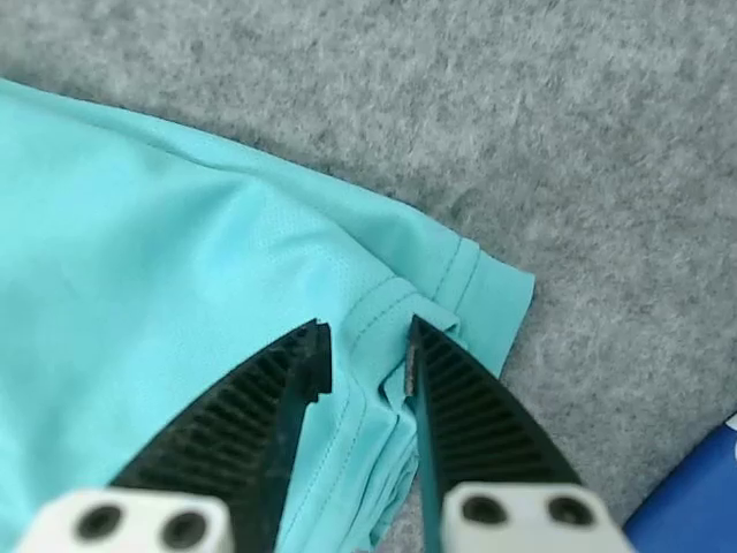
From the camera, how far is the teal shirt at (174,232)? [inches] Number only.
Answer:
6.2
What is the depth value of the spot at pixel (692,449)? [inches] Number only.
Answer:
7.9
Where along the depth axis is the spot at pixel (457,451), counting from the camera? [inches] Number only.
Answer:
3.5
